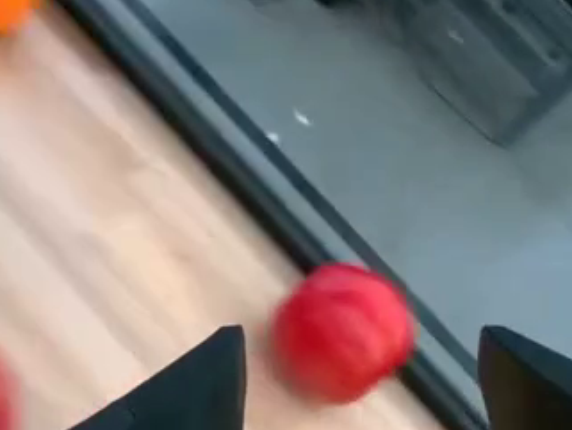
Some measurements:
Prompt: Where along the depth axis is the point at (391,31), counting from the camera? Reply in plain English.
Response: The distance between the lens and the point at (391,31) is 254.4 centimetres.

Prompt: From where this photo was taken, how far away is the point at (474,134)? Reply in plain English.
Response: Seen from the camera, the point at (474,134) lies at a depth of 243.4 centimetres.

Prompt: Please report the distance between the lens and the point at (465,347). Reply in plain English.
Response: Along the camera's viewing axis, the point at (465,347) is 169.2 centimetres out.

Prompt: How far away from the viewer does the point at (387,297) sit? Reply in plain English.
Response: The camera sees the point at (387,297) at a depth of 32.6 centimetres.

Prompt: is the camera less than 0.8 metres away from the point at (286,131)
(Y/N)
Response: N

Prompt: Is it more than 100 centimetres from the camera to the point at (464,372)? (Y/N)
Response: Y

